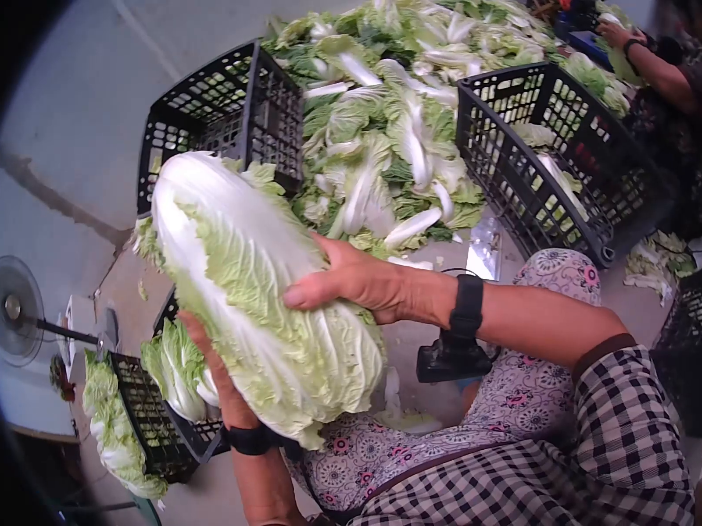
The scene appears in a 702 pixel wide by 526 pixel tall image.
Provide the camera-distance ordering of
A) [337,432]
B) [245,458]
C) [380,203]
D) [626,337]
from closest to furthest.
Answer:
1. [626,337]
2. [245,458]
3. [337,432]
4. [380,203]

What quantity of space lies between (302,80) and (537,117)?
72.5 centimetres

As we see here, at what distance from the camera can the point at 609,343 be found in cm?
14.7

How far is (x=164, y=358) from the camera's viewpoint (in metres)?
0.512

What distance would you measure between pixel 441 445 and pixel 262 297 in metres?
0.283

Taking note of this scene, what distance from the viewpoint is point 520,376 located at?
25.6 centimetres

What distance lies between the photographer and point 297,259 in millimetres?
207

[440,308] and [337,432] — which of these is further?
[337,432]

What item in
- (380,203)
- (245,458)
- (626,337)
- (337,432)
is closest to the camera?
(626,337)

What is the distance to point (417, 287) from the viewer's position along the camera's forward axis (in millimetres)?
217

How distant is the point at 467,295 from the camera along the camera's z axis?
0.683ft

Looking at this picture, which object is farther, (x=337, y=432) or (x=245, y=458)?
(x=337, y=432)

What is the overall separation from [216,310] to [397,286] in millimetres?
143

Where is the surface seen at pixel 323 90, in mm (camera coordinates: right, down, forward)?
(-100, -506, 675)

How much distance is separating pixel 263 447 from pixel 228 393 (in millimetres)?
81

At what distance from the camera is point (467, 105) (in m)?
0.495

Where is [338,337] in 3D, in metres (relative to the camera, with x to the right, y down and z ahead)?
(-0.010, 0.058, 0.206)

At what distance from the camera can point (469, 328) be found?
0.210 meters

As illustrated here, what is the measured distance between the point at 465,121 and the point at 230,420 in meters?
0.691

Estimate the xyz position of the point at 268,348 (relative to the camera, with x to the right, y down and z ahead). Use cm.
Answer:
(-6.0, 6.0, 17.9)

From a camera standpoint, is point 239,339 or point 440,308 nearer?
point 239,339

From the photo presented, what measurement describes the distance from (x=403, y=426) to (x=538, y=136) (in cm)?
86.4

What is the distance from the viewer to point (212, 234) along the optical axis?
17.7cm
